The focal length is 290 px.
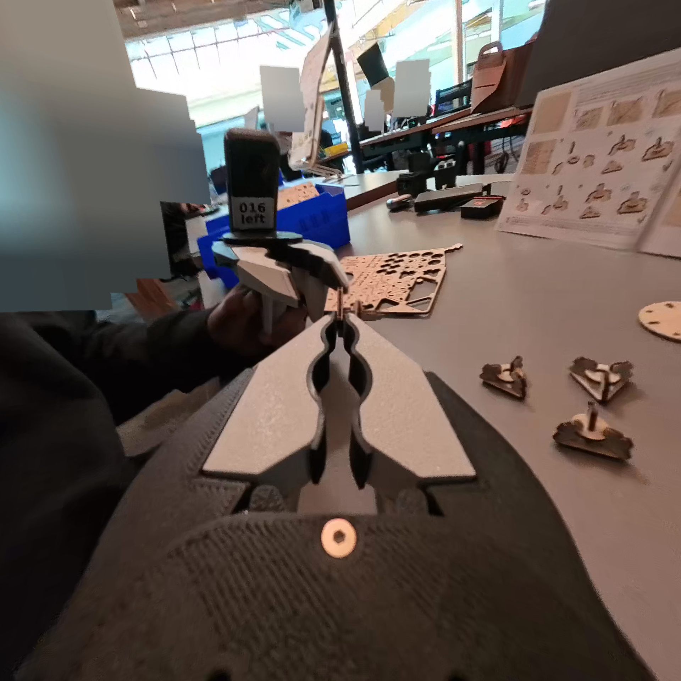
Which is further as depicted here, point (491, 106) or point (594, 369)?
point (491, 106)

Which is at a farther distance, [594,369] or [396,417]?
[594,369]

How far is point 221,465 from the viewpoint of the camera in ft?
0.215

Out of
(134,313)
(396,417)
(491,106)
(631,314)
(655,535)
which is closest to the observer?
(396,417)

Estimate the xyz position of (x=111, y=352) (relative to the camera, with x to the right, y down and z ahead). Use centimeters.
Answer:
(-25.0, 1.3, 31.2)

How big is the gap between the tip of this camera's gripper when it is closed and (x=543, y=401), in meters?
0.153

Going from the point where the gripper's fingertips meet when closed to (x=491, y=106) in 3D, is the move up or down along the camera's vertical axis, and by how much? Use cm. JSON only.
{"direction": "up", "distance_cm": 149.6}

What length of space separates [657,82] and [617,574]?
1.378 ft

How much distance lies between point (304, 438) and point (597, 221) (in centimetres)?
42.7

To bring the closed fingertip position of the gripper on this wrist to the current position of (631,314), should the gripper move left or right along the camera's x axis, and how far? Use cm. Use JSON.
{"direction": "right", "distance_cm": 23.9}

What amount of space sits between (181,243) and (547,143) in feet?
7.180

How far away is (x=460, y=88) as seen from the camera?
107.24 inches

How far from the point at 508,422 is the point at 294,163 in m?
1.432

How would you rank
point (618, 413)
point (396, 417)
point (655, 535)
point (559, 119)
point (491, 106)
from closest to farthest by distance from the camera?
point (396, 417) → point (655, 535) → point (618, 413) → point (559, 119) → point (491, 106)

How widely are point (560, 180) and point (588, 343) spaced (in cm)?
25.9

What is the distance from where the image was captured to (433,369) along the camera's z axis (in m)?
0.244

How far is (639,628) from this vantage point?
0.356 feet

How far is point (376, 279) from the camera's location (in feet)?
1.327

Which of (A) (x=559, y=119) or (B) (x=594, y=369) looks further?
(A) (x=559, y=119)

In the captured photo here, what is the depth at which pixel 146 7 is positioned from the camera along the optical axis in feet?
13.246

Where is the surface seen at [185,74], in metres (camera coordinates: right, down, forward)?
(-2.575, -4.422, 4.753)

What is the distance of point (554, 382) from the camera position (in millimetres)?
203

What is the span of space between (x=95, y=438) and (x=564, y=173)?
560 mm

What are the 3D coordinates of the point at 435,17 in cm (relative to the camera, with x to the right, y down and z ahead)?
(158.7, -538.6, 476.0)

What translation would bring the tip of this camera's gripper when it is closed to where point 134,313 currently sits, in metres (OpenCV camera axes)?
(-2.103, -0.263, 2.770)

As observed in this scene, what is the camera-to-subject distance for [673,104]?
26.5cm

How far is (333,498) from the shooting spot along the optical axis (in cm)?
17.8
